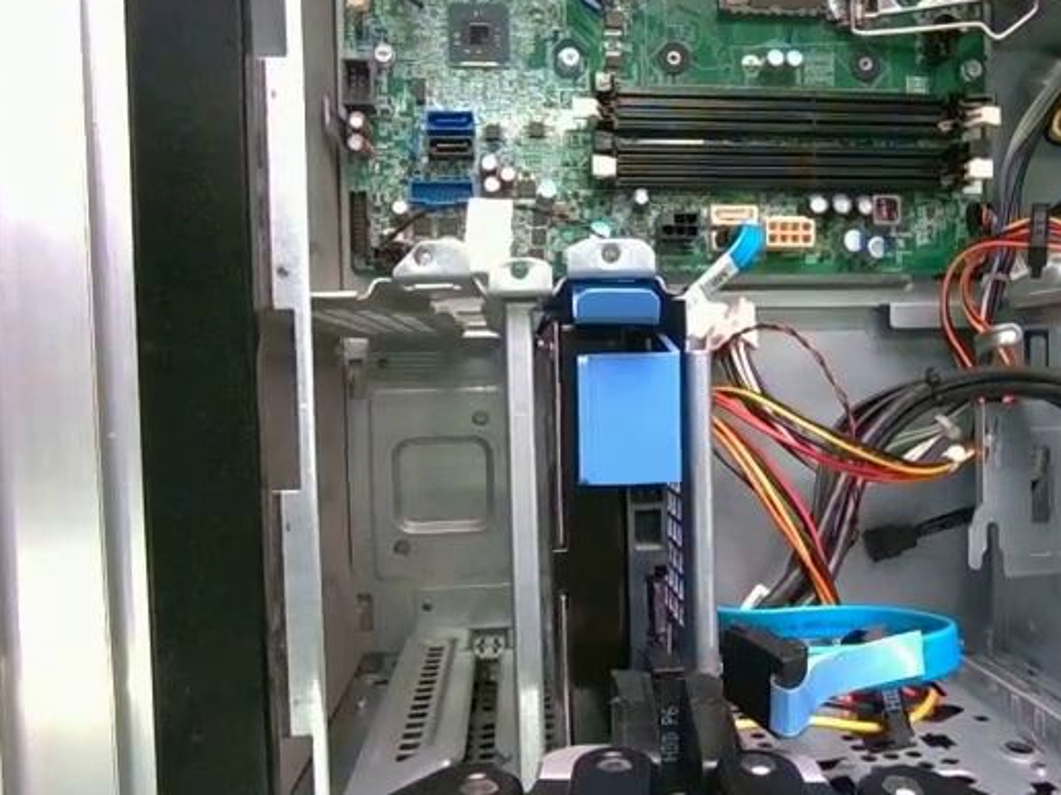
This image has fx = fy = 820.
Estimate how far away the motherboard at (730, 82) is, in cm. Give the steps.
Real size ≈ 24.1 cm
Edges: (340, 82), (983, 82)
Size in the image = 983 - 340 = 643 px
Distance from the camera = focal length * real size / size in the image = 820 * 24.1 / 643 = 30.7 cm
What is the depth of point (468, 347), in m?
0.308
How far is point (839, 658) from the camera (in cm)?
14.2
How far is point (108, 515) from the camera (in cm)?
29.9
